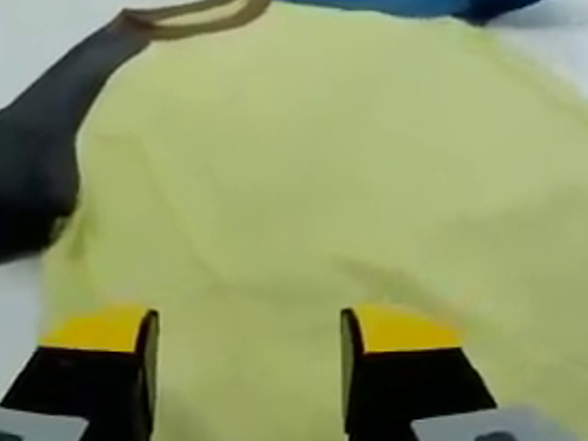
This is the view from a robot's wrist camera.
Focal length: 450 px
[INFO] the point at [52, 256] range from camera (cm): 17.6
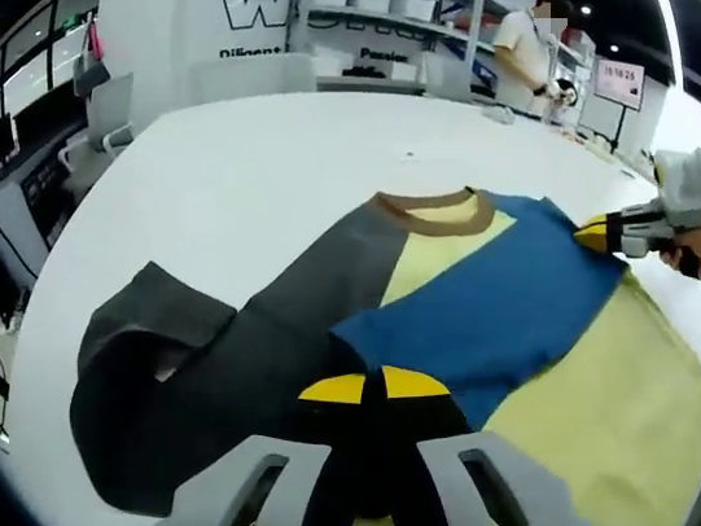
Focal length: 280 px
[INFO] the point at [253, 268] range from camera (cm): 18.0
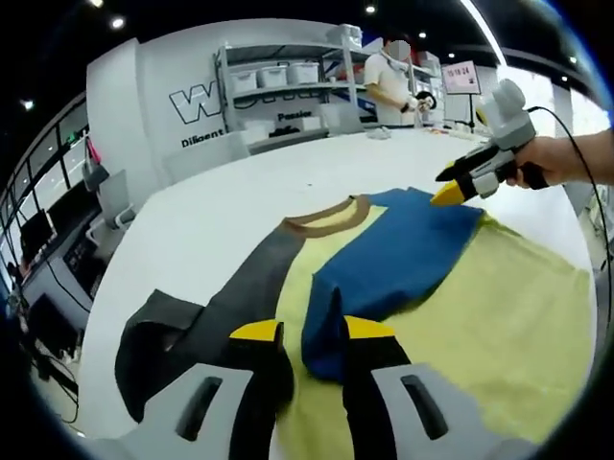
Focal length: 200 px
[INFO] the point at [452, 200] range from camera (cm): 20.8
